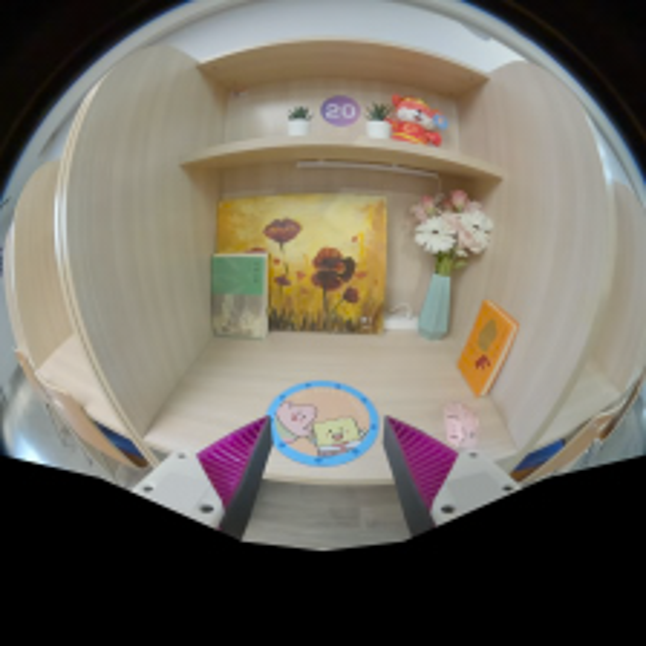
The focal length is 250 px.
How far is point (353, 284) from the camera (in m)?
0.697
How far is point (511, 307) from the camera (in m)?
0.427
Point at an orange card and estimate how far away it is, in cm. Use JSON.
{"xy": [485, 347], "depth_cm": 47.6}
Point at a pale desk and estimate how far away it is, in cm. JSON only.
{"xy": [203, 405], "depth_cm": 47.6}
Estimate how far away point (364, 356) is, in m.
0.646
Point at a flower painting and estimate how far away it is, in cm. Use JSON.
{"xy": [301, 260], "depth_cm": 69.2}
